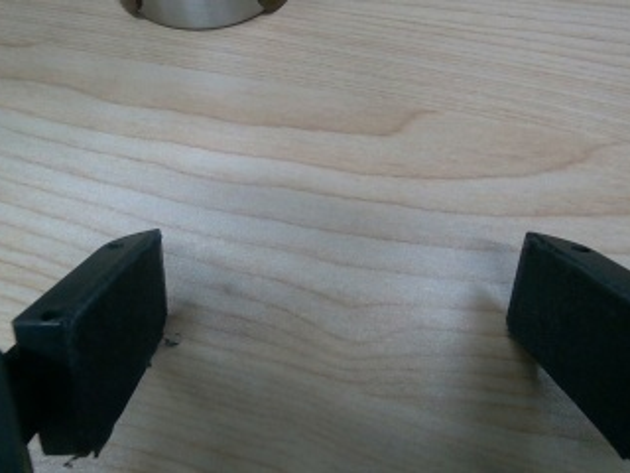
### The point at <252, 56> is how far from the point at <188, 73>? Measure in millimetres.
22

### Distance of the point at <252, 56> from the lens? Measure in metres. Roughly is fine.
0.14

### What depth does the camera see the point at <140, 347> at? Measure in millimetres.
77

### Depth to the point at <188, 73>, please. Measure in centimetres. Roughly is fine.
14

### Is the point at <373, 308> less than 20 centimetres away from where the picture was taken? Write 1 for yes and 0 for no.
1

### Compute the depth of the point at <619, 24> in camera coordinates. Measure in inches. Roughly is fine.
6

